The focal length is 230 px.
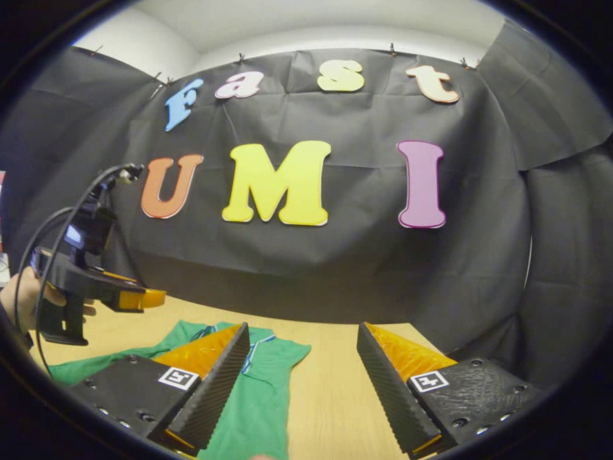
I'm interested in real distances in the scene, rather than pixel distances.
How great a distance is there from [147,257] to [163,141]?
556 mm

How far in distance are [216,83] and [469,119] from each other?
3.443 ft

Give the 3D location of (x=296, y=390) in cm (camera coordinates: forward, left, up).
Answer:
(30.3, 1.5, -31.6)

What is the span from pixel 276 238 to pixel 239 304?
0.27 meters

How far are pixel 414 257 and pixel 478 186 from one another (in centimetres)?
35.2

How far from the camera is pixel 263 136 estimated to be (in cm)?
70.6

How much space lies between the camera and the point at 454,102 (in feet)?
1.94

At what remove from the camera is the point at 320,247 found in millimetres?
646

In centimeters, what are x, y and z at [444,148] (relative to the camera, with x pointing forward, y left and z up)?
(59.8, -44.7, 31.0)

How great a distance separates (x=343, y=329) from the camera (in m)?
0.59

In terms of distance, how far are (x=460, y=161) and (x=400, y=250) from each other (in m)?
0.40

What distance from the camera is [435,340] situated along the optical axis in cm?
57.9

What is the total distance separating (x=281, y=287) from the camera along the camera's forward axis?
2.169 ft

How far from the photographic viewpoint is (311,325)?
62.0 centimetres

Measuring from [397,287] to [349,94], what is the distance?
76.1 centimetres

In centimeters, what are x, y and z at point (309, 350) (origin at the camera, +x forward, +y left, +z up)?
(46.3, -0.8, -31.6)

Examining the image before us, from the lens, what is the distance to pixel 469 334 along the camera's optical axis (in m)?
0.55

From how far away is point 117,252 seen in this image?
66.8 centimetres
